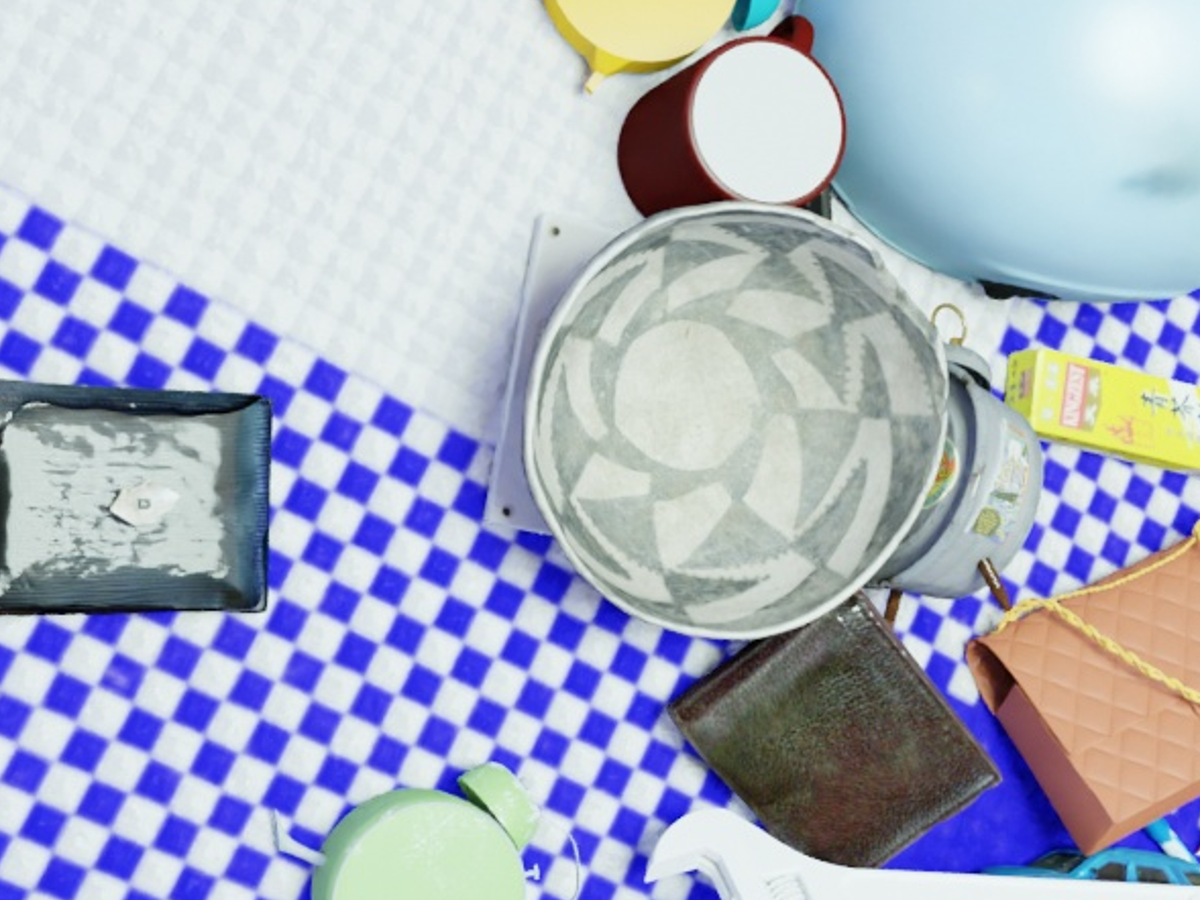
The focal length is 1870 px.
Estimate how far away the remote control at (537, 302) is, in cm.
80.2
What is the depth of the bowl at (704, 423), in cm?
77.6
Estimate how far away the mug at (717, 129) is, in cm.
80.2
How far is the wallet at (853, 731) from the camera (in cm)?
81.2
